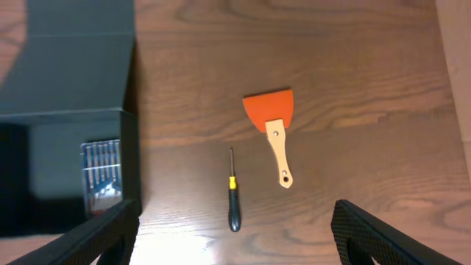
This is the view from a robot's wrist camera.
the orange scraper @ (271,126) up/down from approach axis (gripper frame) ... Down by 4.2 inches.
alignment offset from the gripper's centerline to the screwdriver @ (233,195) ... Left by 0.1 inches and down by 8.7 inches.
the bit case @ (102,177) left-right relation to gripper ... Left.
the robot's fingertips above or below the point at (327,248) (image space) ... Above.
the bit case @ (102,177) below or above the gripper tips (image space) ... Above.
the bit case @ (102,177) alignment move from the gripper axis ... Left by 9.4 inches and down by 7.2 inches.
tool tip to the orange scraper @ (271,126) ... 14.5 inches.
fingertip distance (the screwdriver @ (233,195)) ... 14.1 inches.
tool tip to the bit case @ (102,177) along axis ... 11.2 inches.
